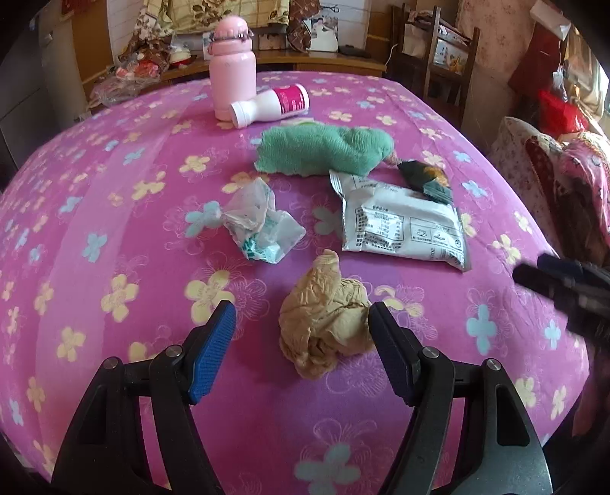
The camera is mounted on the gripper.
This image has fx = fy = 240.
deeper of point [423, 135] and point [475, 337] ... Point [423, 135].
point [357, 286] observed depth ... 124 millimetres.
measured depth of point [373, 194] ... 174 millimetres.
